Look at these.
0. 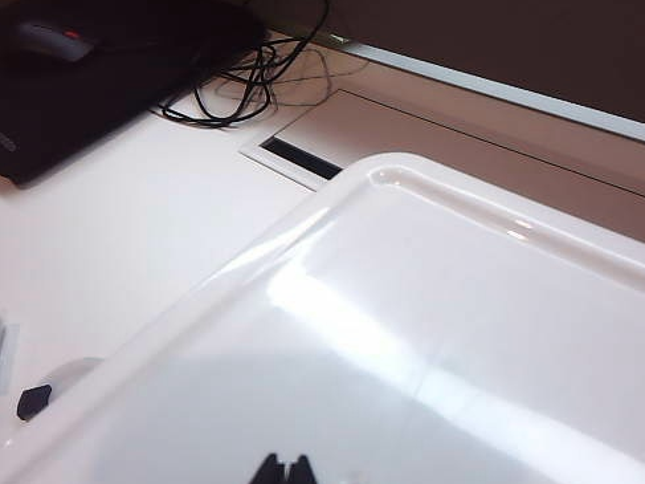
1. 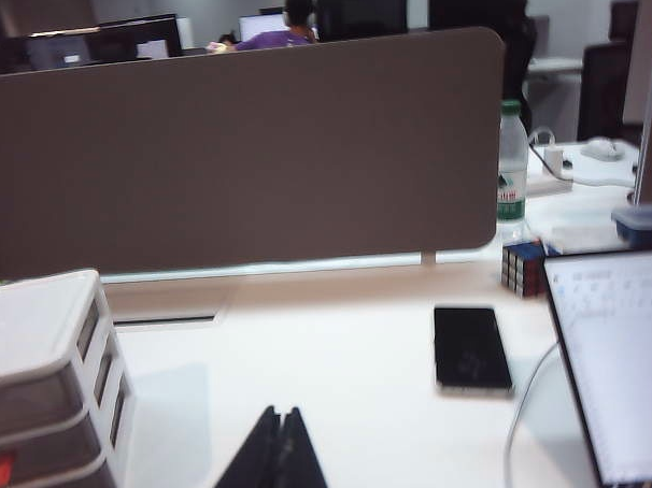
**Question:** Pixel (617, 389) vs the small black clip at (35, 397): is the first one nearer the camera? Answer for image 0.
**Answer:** yes

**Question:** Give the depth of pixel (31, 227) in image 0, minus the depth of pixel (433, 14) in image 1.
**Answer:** -164.7 centimeters

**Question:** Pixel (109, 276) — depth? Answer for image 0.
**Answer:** 40.2 centimeters

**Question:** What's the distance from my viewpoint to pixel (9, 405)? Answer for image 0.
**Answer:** 34.2 centimeters

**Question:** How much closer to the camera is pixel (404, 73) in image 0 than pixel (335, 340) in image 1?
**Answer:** 8.6 centimeters

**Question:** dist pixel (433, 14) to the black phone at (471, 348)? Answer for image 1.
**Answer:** 194.5 centimeters

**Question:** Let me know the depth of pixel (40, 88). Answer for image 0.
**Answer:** 56.0 centimeters

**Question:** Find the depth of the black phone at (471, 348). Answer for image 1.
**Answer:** 53.4 centimeters

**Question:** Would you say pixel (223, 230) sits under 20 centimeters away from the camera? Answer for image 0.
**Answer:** no

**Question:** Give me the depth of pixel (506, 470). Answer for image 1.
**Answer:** 40.0 centimeters

